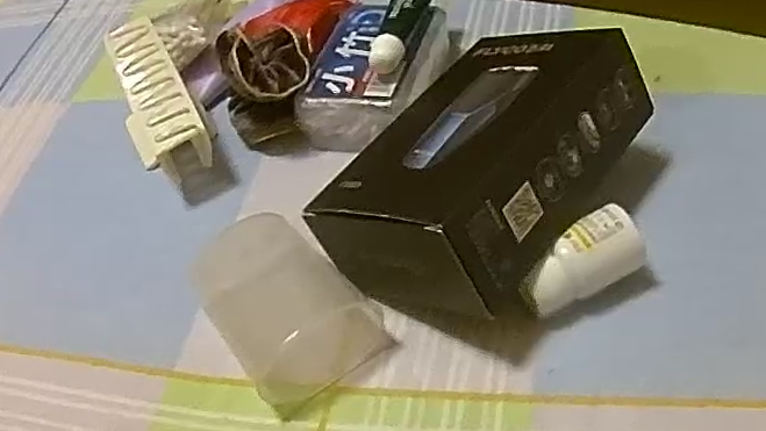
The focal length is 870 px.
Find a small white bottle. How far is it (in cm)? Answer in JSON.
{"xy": [587, 257], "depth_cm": 32.0}
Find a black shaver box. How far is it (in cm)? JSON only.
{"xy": [482, 170], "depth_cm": 29.3}
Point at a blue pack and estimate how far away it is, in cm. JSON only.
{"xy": [355, 65], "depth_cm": 39.6}
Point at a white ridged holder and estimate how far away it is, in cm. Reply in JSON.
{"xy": [163, 94], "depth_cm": 38.7}
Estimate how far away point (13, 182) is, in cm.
42.9
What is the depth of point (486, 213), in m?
0.290
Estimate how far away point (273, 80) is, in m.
0.386
